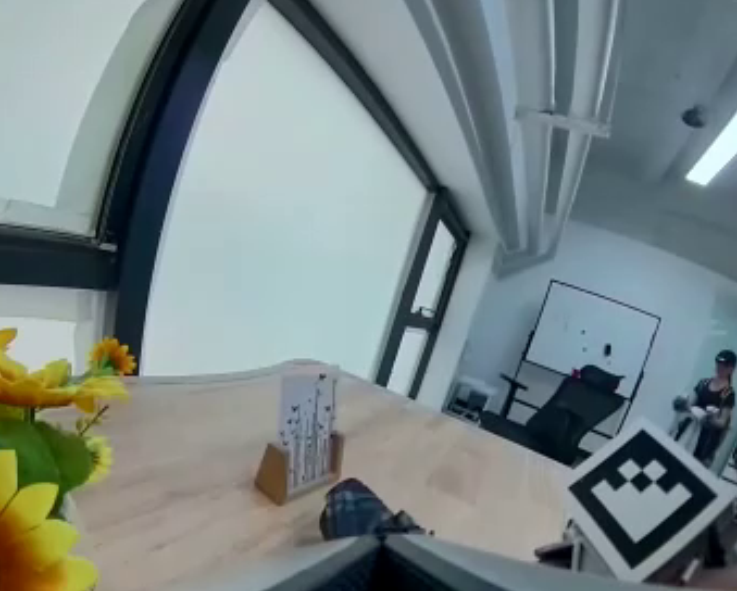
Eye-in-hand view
Depth reading at the point at (609, 155), in feet? Return JSON. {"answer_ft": 10}
What's the z-distance of the point at (633, 214) from the camera, in feet? Return JSON. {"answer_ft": 9}
Range to the point at (159, 114), in feet? Return JSON. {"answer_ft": 2}
Determine whether the point at (338, 72) is located at a distance greater than 5 ft from the camera. Return JSON. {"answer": false}
I'd like the distance from the camera to the point at (483, 255). In feet, please. Return JSON. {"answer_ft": 9}
